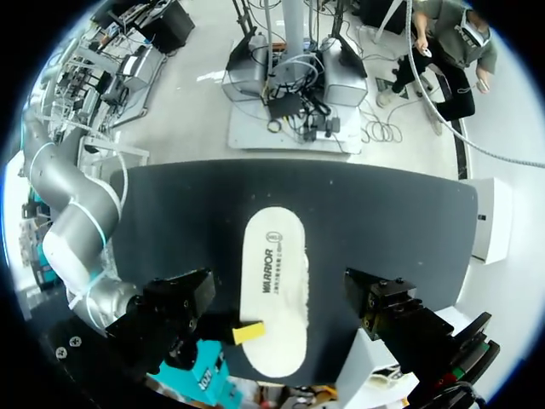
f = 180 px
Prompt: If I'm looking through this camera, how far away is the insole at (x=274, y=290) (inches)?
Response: It's roughly 7.4 inches from the lens.

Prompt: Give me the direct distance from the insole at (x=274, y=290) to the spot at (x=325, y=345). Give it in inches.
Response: ~13.6 inches

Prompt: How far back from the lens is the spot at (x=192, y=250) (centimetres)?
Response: Around 37.6 centimetres.

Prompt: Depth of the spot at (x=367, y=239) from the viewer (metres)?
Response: It's roughly 0.334 metres from the lens.

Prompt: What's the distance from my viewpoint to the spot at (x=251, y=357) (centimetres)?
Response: It's roughly 18.2 centimetres from the lens.

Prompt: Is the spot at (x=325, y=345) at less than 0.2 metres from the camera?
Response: no

